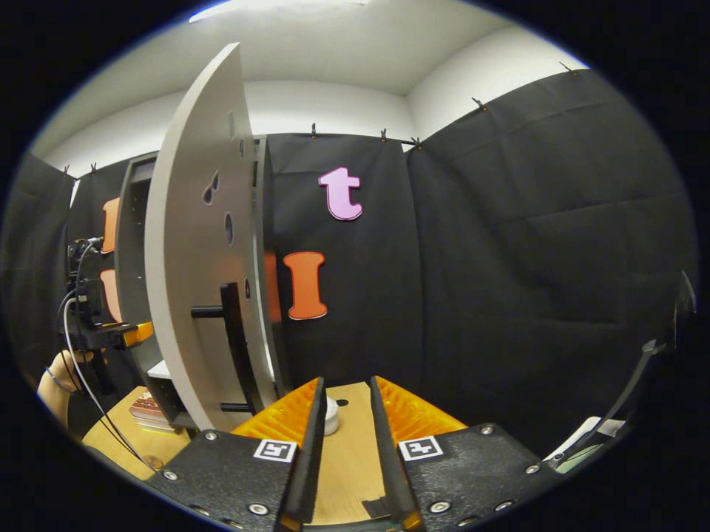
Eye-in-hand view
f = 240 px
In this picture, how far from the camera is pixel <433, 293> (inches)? about 44.6 inches
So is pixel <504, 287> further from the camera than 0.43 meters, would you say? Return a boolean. true
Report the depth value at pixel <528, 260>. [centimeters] about 65.8 centimeters
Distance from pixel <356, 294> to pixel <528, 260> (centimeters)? about 76.6 centimeters
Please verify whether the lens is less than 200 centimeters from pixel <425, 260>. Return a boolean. true
